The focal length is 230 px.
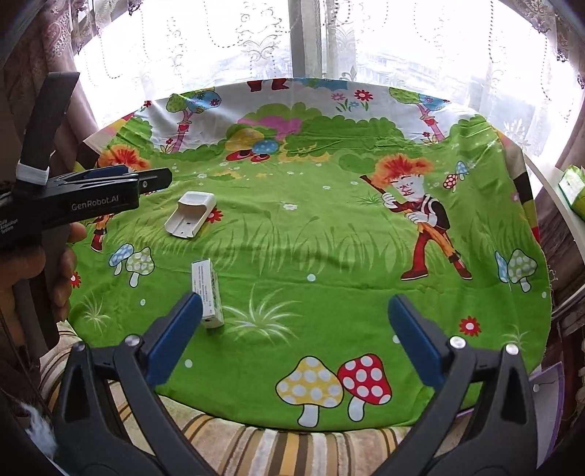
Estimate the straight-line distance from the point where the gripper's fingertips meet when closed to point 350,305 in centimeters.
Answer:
13.3

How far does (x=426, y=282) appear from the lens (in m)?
0.245

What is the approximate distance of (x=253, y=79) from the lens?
49.8 centimetres

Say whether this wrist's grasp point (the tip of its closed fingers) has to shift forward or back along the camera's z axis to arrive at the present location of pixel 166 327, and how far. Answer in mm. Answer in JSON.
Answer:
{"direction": "back", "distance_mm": 53}

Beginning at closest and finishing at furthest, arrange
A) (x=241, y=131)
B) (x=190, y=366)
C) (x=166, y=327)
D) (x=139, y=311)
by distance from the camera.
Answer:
1. (x=166, y=327)
2. (x=190, y=366)
3. (x=139, y=311)
4. (x=241, y=131)

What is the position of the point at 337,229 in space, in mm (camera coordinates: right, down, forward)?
(58, 2, 311)

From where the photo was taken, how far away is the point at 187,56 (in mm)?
422

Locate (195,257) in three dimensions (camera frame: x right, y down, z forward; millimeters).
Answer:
(-139, 41, 288)

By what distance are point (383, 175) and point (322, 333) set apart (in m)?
0.296

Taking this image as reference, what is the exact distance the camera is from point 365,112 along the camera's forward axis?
44.3 centimetres

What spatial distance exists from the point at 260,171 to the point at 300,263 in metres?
0.218

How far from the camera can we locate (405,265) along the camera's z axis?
0.866 feet

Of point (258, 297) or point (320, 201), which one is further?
point (320, 201)

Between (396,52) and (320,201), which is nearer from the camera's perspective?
(320,201)

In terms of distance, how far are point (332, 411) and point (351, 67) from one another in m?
0.638

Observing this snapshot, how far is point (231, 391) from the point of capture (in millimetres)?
176

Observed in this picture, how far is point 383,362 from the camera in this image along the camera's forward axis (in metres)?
0.190

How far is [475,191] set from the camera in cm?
27.6

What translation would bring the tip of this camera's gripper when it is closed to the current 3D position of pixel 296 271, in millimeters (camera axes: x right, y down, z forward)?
(-1, 16, 140)

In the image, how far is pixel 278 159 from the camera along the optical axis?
1.442 feet

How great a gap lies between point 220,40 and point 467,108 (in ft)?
1.982

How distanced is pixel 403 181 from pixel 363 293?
23.2cm

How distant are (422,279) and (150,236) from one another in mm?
405

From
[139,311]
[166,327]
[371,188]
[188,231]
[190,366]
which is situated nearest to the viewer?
[166,327]

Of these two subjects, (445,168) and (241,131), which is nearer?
(445,168)

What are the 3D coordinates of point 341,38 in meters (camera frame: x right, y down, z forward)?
(0.110, -0.456, 0.391)

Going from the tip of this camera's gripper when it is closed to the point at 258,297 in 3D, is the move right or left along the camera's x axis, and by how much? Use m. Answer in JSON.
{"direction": "left", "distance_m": 0.044}
